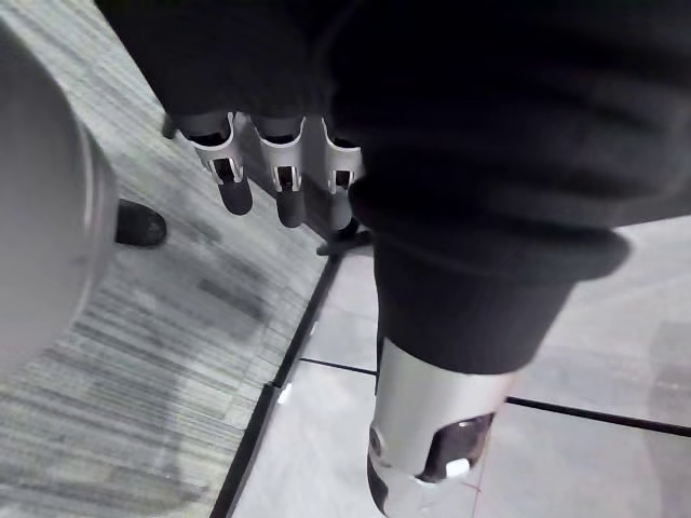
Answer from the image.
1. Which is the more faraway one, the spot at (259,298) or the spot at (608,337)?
spot at (259,298)
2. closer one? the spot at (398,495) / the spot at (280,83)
spot at (280,83)
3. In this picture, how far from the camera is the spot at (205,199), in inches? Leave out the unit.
24.3
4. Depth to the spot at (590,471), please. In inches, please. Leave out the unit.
10.8
